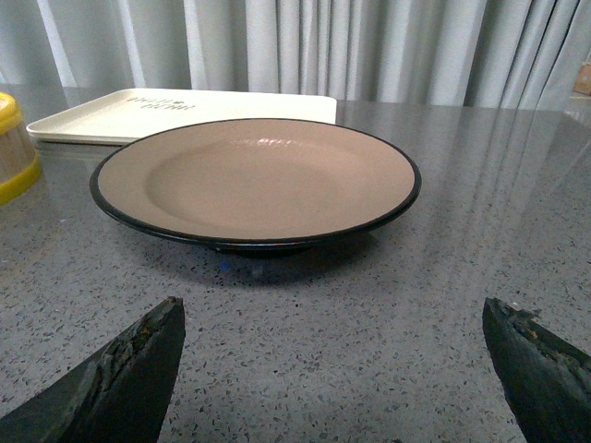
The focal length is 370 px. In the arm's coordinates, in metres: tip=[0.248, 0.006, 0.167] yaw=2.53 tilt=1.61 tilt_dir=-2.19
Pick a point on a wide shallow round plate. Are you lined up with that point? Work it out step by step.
Wide shallow round plate: pixel (255, 184)
Where the gripper would land if it went straight down: below the image
Gap right in the image ≈ -0.043 m
Gap up in the image ≈ 0.207 m
Image right, in the arm's axes = (cos(yaw), sin(yaw)) = (cos(2.53), sin(2.53)) = (-0.819, 0.574)
Image up, in the arm's axes = (-sin(yaw), cos(yaw)) = (-0.574, -0.819)
Move = gap right × image right + gap up × image up = -0.043 × (-0.819, 0.574) + 0.207 × (-0.574, -0.819) = (-0.084, -0.194) m
Target = tip + move = (0.248, 0.006) + (-0.084, -0.194) = (0.164, -0.188) m
Length of the move = √((-0.084)² + (-0.194)²) = 0.211 m
Lined up (within 0.02 m)? 0.211 ≥ 0.02, so no
